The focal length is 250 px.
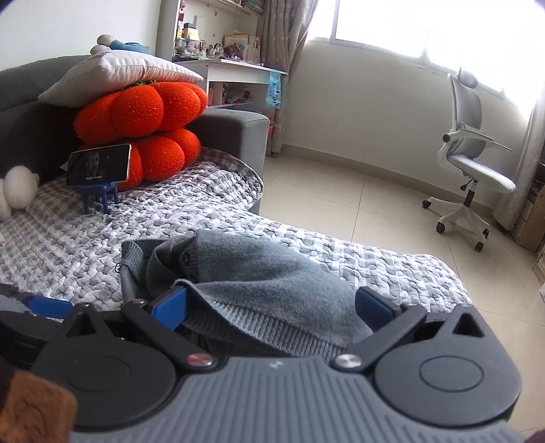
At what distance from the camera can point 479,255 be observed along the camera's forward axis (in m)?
1.19

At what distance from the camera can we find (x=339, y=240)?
0.42 m

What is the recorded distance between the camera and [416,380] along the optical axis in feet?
0.14

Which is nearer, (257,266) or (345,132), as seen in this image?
(257,266)

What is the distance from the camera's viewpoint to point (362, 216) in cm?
141.3

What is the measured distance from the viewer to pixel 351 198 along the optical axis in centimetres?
161.3

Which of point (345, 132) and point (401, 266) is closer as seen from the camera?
point (401, 266)

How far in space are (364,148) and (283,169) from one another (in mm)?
737

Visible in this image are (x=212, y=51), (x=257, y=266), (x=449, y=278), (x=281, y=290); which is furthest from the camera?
(x=212, y=51)

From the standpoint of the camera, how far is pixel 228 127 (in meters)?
0.68

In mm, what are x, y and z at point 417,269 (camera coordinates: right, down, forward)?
(241, 72, 371)

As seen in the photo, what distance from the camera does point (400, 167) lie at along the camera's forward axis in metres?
1.93

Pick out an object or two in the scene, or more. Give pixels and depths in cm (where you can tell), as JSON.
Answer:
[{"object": "white pillow", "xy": [115, 75], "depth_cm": 40.9}, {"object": "office chair", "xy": [470, 161]}]

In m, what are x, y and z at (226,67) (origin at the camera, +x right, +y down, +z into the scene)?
(-0.252, -0.852, 1.150)

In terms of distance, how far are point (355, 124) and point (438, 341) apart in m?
2.16

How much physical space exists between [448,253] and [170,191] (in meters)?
1.39

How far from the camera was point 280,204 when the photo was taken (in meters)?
1.43

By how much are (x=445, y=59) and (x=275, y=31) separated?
1421 mm
